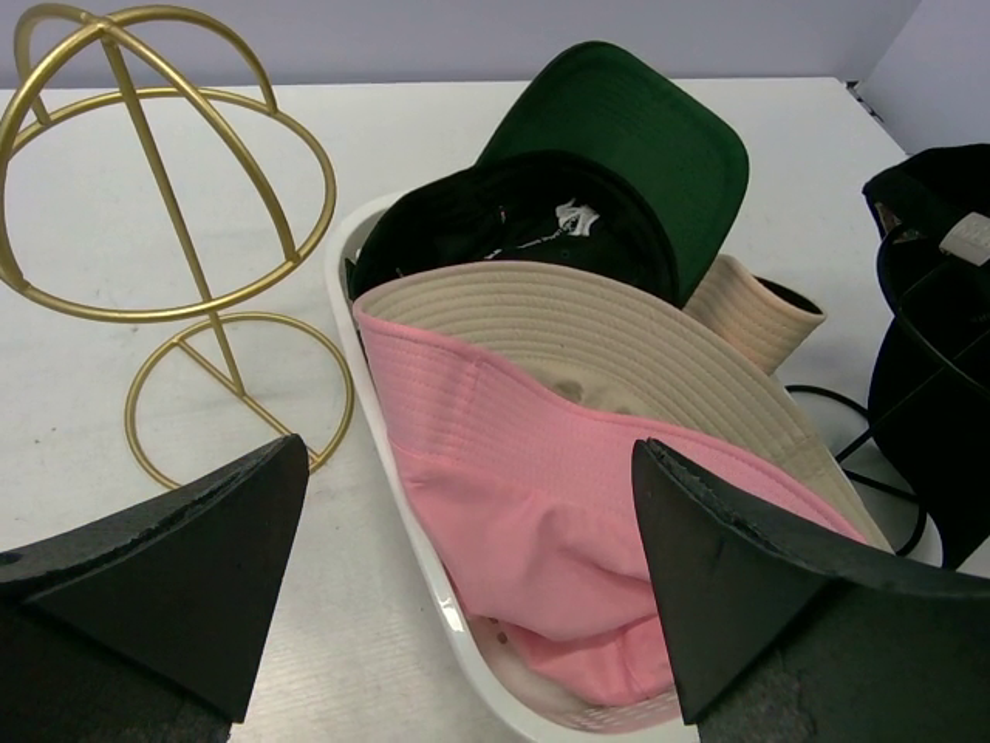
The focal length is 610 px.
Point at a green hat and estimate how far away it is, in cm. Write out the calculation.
Pixel: (599, 107)
Edges: (526, 88), (727, 230)
Span in the image = sqrt((727 - 526)^2 + (230 - 88)^2) = 246 px
True span ≈ 15.3 cm
Depth = focal length * true span / span in the image = 610 * 15.3 / 246 = 37.9 cm
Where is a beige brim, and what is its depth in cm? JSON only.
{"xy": [599, 341], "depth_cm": 36.0}
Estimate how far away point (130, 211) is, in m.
0.48
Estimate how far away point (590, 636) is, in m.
0.31
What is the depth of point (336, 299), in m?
0.36
